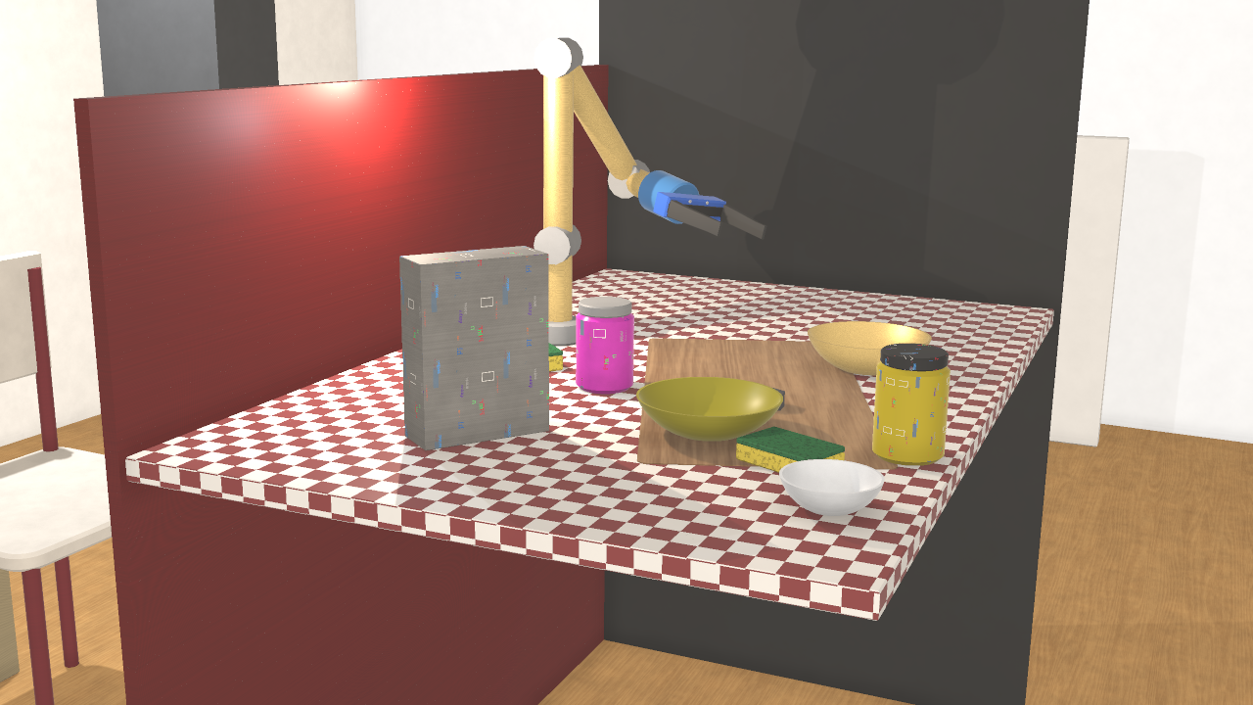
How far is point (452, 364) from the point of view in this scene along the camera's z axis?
1538 mm

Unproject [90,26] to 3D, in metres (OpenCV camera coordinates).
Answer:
(-1.684, -1.023, 4.216)

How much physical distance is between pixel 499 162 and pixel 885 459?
973 millimetres

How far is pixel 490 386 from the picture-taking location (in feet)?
5.148

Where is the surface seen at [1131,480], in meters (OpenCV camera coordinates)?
(1.470, 0.372, 3.909)

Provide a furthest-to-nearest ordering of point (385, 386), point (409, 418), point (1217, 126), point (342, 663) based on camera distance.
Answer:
point (1217, 126), point (342, 663), point (385, 386), point (409, 418)

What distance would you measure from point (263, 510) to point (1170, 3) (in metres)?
3.418

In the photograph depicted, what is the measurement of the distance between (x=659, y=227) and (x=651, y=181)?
0.521m

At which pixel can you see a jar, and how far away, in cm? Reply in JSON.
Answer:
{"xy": [604, 345], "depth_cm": 176.3}

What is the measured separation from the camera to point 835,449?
1478 millimetres

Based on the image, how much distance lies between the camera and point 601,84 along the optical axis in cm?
256.0

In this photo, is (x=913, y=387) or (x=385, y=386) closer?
(x=913, y=387)

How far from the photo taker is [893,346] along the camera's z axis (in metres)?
1.531

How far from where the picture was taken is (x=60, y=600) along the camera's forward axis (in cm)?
268.8

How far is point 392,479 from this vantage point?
4.753 feet

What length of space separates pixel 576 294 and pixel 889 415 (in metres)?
1.016

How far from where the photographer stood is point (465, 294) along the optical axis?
152.7cm

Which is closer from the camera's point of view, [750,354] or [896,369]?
[896,369]
